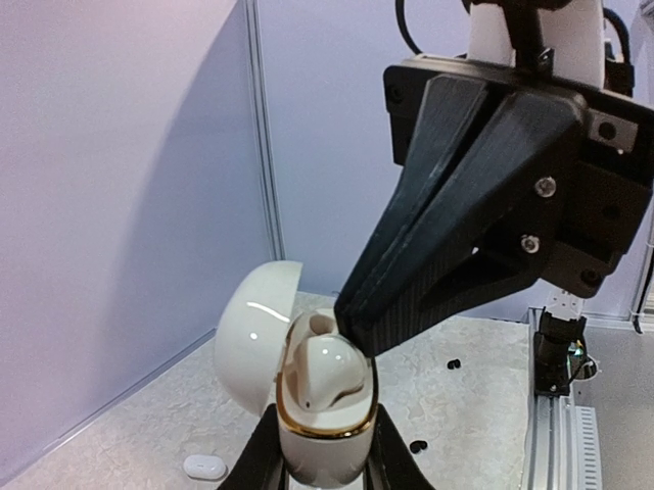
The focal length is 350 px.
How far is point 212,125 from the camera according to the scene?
0.802m

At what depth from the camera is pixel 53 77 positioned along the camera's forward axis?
43.5 centimetres

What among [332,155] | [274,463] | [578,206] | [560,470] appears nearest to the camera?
[274,463]

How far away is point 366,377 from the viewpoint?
7.1 cm

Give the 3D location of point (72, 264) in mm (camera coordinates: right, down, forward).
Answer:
(-457, 44, 516)

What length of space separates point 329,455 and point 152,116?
75.2 centimetres

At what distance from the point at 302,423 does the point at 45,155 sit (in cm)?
64.0

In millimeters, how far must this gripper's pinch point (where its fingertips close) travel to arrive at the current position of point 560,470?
504

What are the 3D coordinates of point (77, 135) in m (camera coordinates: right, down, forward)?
(-0.448, -0.191, 0.501)

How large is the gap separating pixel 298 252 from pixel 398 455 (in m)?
0.991

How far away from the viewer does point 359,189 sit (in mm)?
887

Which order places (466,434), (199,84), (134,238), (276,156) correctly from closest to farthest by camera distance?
(466,434), (134,238), (199,84), (276,156)

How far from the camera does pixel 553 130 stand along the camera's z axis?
6.8 cm

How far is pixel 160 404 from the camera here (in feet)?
1.876

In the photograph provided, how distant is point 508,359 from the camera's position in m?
0.604

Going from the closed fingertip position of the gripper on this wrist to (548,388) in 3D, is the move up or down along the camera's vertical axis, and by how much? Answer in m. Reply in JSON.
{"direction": "down", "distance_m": 0.211}

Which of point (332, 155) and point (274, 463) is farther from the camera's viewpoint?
point (332, 155)

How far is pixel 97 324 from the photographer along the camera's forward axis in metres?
0.564

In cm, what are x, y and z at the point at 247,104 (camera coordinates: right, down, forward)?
(-21.4, -38.1, 90.9)

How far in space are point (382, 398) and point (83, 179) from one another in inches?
26.37

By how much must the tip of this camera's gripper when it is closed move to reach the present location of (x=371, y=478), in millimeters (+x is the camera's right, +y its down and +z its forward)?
(12, 7, -20)

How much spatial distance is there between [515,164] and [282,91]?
934 mm

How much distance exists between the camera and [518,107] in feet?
0.245

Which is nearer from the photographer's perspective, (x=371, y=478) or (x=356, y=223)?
(x=371, y=478)

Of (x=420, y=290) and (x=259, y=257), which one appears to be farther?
(x=259, y=257)

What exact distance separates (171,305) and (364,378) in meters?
0.762

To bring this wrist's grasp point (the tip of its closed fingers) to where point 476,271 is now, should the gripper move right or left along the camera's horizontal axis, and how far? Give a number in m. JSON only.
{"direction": "right", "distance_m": 0.045}
